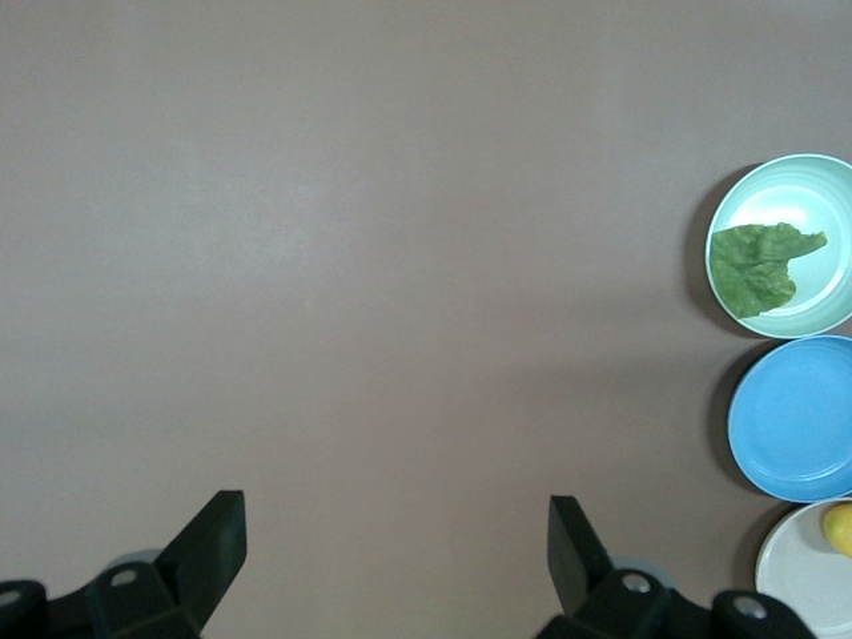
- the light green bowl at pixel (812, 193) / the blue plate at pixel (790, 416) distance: 10.0 inches
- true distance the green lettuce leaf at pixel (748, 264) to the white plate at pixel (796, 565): 14.5 inches
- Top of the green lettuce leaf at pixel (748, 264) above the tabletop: 0.8 inches
